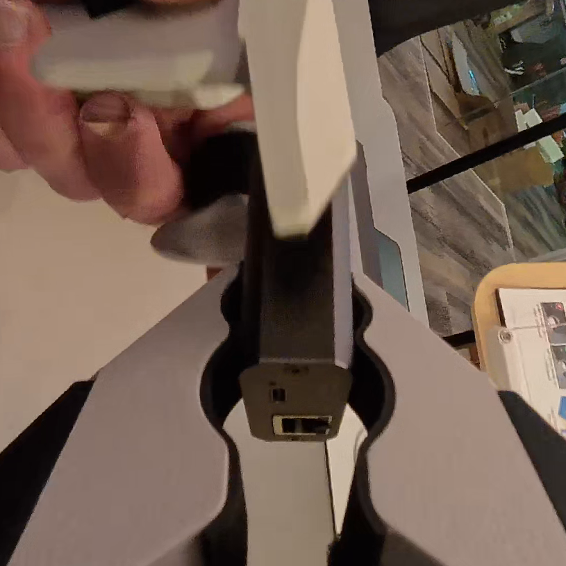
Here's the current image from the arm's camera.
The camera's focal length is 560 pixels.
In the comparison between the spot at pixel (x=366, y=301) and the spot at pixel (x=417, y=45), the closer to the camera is the spot at pixel (x=366, y=301).
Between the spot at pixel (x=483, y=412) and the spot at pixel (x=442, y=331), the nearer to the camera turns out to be the spot at pixel (x=483, y=412).
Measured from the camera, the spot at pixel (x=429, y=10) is 124.6 centimetres away.
